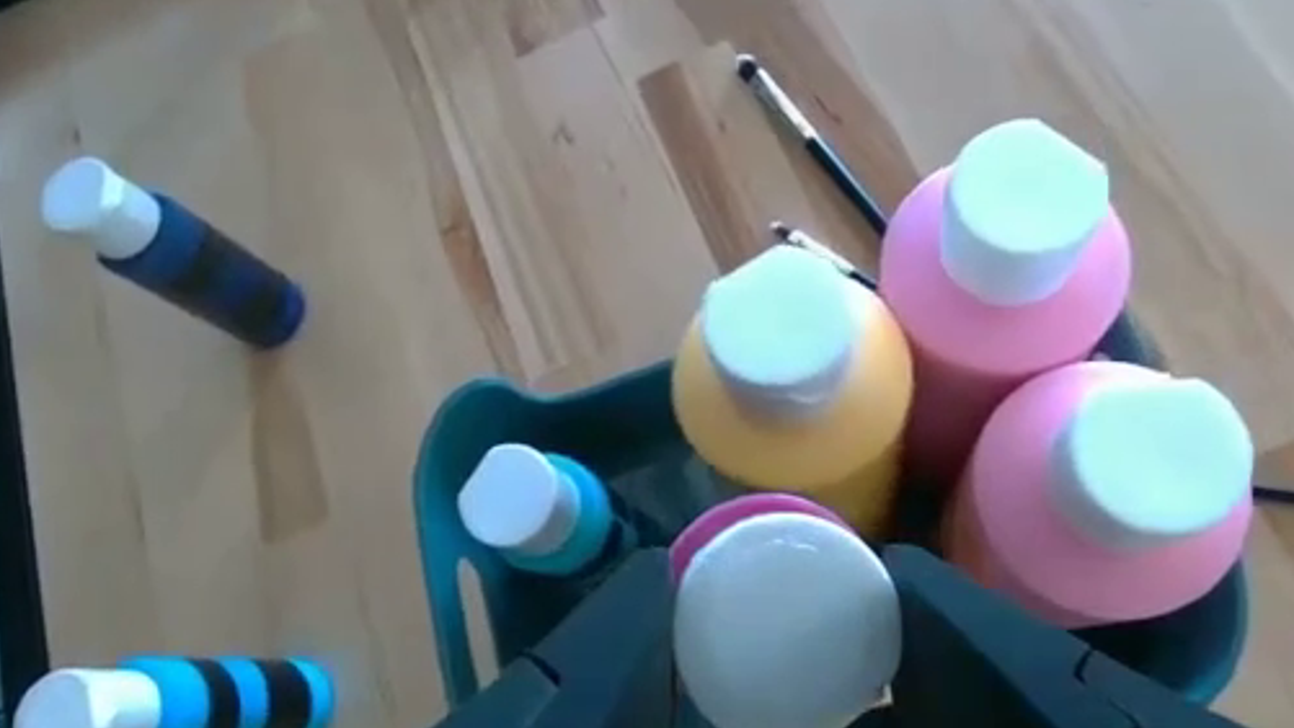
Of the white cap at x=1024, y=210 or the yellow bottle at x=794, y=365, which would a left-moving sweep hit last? the yellow bottle
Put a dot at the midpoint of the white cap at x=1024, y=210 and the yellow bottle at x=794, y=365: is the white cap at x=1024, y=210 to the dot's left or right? right
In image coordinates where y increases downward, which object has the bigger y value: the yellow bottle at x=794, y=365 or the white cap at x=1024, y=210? the yellow bottle
